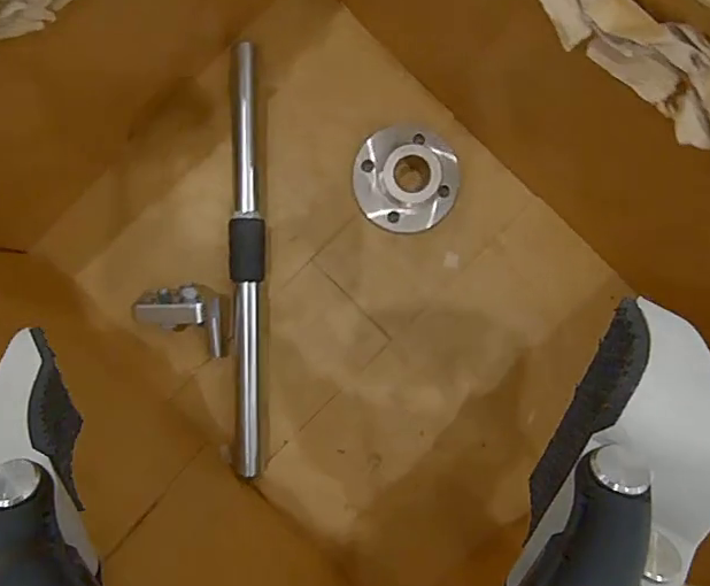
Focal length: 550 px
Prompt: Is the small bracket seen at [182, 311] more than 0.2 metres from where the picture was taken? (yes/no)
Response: yes

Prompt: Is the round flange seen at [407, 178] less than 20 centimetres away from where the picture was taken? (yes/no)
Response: no

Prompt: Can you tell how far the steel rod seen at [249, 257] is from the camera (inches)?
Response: approximately 11.2 inches

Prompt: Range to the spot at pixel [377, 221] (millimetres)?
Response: approximately 294 millimetres

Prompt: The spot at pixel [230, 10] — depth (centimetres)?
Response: approximately 26.8 centimetres

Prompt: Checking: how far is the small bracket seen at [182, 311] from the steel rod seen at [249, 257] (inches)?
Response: approximately 1.7 inches

